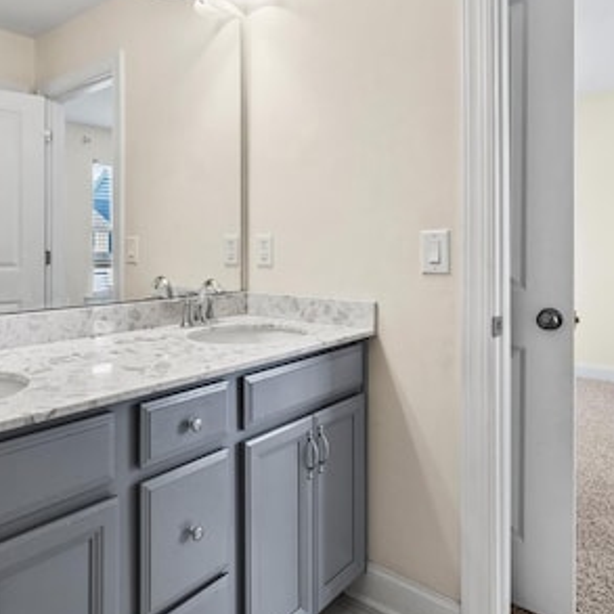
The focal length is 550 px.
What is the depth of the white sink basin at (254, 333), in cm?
178.7
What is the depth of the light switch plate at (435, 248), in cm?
154.5
